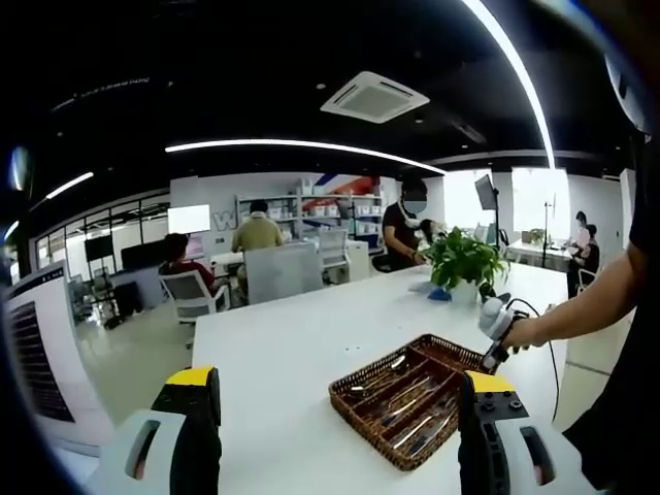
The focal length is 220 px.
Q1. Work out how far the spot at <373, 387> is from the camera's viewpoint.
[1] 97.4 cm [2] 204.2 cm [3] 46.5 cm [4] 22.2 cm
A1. 3

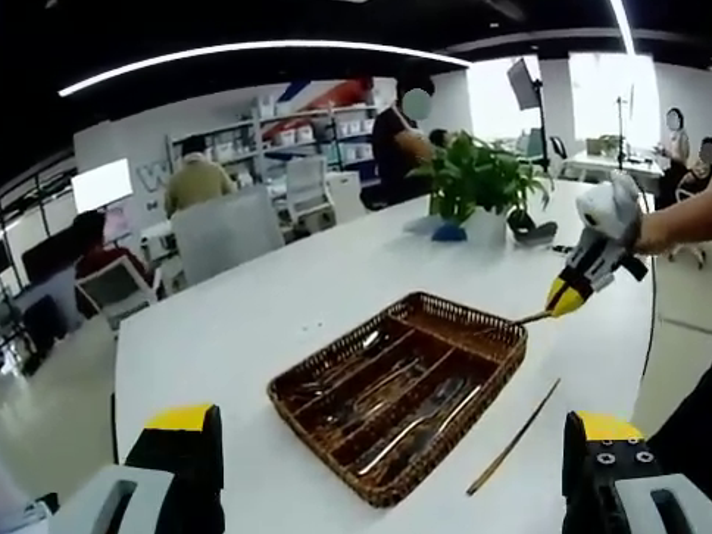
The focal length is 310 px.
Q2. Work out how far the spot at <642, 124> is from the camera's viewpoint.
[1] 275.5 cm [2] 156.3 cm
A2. 1

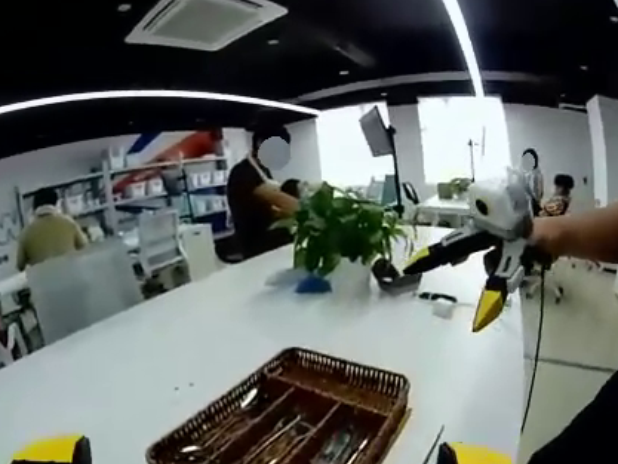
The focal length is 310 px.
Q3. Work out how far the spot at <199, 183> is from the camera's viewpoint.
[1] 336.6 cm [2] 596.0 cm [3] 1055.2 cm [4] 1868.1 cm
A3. 2

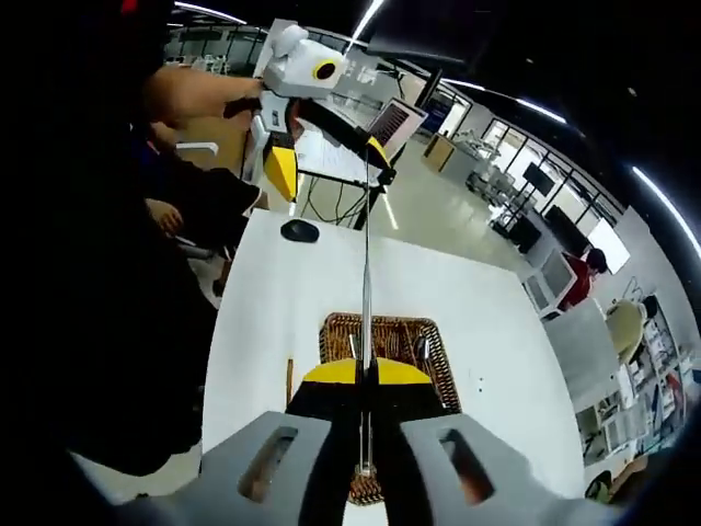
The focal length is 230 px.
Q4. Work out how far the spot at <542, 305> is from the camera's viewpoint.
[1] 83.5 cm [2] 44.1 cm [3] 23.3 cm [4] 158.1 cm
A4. 4

